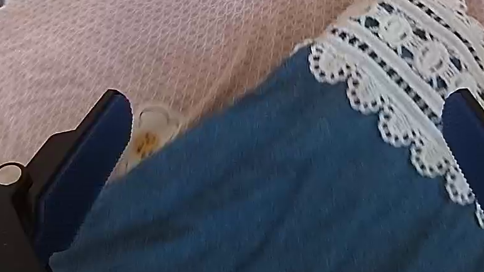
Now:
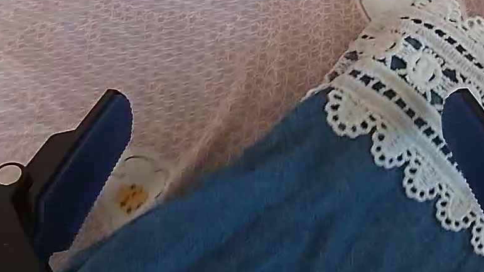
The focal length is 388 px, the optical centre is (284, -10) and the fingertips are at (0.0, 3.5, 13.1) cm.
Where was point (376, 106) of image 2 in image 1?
[351, 57]
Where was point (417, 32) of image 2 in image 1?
out of view
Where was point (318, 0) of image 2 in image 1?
out of view
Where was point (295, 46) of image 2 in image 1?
[291, 19]
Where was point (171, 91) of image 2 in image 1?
[185, 57]
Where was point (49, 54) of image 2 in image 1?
[82, 30]
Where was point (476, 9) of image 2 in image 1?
out of view
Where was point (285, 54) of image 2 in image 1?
[282, 26]
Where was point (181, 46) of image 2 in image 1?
[195, 21]
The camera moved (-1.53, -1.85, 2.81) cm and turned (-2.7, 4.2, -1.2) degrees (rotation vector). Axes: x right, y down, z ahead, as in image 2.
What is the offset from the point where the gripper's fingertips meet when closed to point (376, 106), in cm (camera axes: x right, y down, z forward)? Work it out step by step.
Same point in image 1: (351, 57)
Lens distortion: small
With the camera's turn undone = (351, 57) rotated by (2.7, -4.2, 1.2) degrees = (320, 39)
Parallax in y = 39 - 106 = -67 px
Pixels from centre = 39 - (-10) = 49 px
Depth = (focal length * move down - pixels from centre * move ahead) / parallax = (388 * (-1.85) - 49 * 2.81) / (-67) = (-717.8 - 137.69) / (-67) = -855.49 / (-67) = 12.8 cm
Right of the camera: about 3.2 cm
Down from the camera: about 4.0 cm
Offset = (right, down, depth) - fingertips = (3.2, 4.0, 12.8) - (0.0, 3.5, 13.1) = (3.2, 0.5, -0.3) cm
If I closed now, would that point be between the fingertips? maybe
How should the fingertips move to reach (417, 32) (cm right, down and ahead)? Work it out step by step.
Same point in image 1: out of view, so can't triangulate
Depth: about 13.6 cm
Right of the camera: about 4.9 cm
Down from the camera: about 1.6 cm
Offset = (right, down, depth) - fingertips = (4.9, 1.6, 13.6) - (0.0, 3.5, 13.1) = (4.9, -1.9, 0.5) cm
If I closed now, would that point be between the fingertips? maybe
